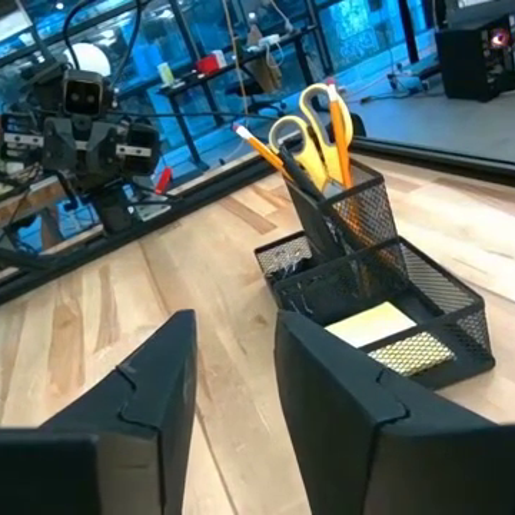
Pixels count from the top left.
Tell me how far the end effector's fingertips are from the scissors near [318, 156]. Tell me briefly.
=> 330 mm.
